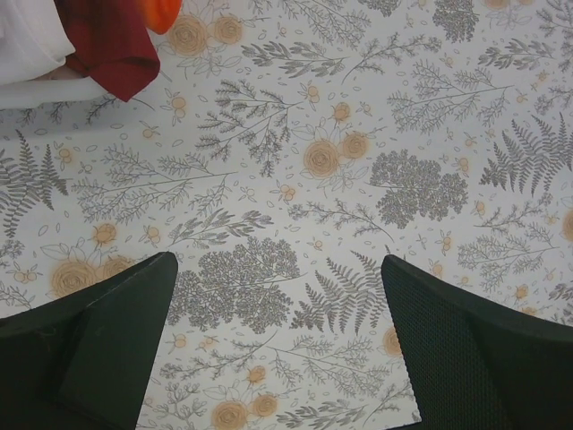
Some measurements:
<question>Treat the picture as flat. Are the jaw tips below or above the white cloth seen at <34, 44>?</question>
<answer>below</answer>
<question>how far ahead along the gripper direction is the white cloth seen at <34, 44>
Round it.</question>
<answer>10cm</answer>
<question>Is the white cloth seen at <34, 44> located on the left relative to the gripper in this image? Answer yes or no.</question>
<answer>yes</answer>
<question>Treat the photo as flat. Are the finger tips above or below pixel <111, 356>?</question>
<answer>above</answer>
